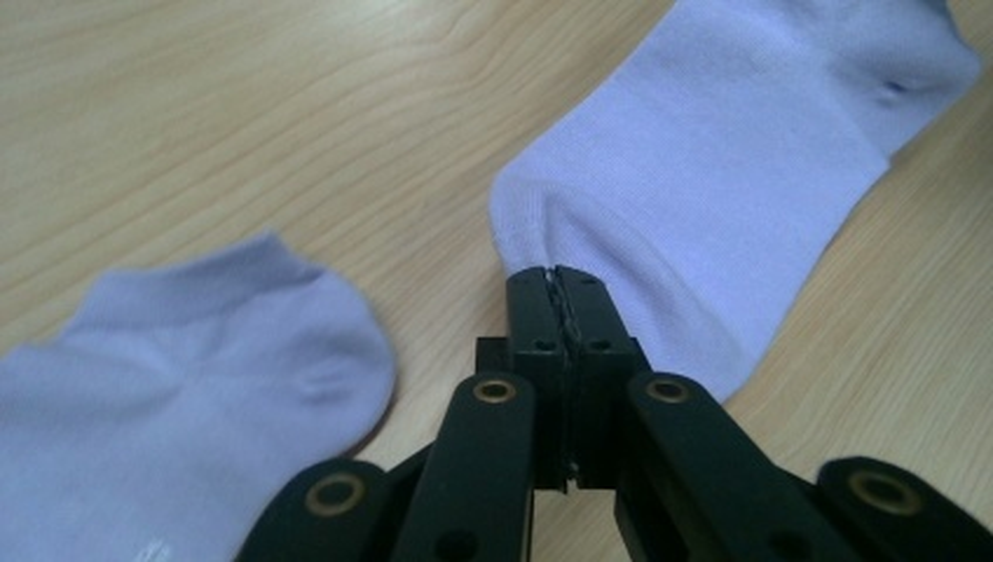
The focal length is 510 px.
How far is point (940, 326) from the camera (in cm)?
16.7
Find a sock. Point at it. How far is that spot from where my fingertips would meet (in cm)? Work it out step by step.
Where the fingertips would meet: pixel (540, 315), depth ≈ 11.4 cm
Sock: pixel (685, 193), depth ≈ 13.8 cm
Forward = object depth − fingertip depth = 13.8 − 11.4 = 2.4 cm
Right of the fingertips ≈ 4.2 cm
Down from the fingertips ≈ -3.2 cm
Total distance = √(forward² + right² + down²) = √(2.4² + 4.2² + (-3.2)²) = 5.8 cm
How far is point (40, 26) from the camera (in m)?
0.20
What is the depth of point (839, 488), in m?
0.06
